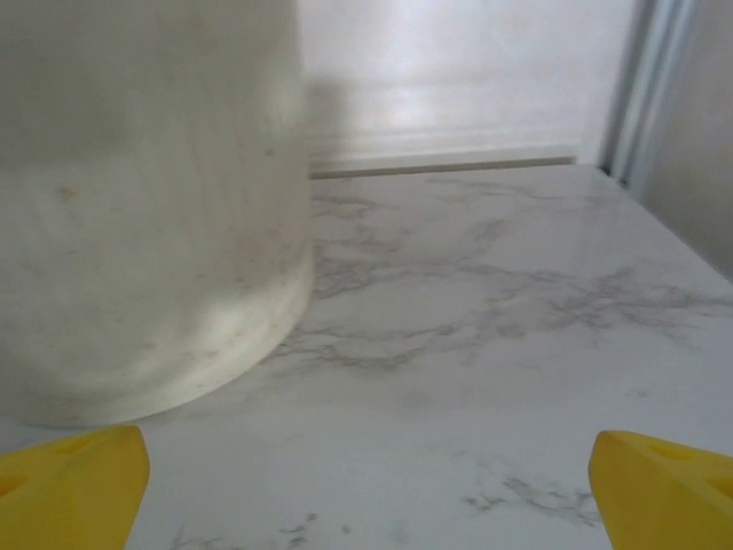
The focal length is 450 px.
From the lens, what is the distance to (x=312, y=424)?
22.1cm

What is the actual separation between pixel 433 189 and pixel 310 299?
0.625 feet

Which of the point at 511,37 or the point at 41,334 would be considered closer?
the point at 41,334

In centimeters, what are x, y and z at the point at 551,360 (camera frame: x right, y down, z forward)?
(10.2, 4.5, 24.7)

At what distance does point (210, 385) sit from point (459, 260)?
190 mm

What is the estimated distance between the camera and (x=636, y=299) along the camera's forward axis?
0.29m

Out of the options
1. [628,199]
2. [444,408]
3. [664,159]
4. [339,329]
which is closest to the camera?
[444,408]

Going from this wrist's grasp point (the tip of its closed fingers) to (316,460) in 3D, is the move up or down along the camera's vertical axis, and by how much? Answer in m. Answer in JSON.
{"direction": "down", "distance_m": 0.047}

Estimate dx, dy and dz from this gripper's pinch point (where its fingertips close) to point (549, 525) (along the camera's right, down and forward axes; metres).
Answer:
(0.072, 0.061, 0.084)

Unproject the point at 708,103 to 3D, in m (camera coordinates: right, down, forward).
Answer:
(0.292, -0.149, 0.381)

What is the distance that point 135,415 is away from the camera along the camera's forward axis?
231 mm

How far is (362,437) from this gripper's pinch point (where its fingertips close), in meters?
0.13

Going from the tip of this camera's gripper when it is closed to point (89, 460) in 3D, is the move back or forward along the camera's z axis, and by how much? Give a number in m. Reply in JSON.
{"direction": "back", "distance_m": 0.017}

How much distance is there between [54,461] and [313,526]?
13.1 cm

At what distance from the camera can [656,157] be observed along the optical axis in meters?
0.44

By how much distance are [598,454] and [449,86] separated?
0.42 meters

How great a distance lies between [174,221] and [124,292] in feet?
0.13

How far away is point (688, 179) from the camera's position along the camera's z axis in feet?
1.32

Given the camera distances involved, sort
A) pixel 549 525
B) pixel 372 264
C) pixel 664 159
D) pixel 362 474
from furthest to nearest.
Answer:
pixel 664 159 → pixel 372 264 → pixel 362 474 → pixel 549 525

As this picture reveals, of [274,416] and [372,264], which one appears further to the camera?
[372,264]

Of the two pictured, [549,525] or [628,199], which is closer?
[549,525]

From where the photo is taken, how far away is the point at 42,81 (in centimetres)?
13.9

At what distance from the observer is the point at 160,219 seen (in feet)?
0.60

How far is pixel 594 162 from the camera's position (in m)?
0.49

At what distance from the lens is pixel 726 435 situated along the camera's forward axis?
0.20m

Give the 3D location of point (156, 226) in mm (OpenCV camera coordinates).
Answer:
(-85, -21, 183)

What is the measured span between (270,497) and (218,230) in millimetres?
118
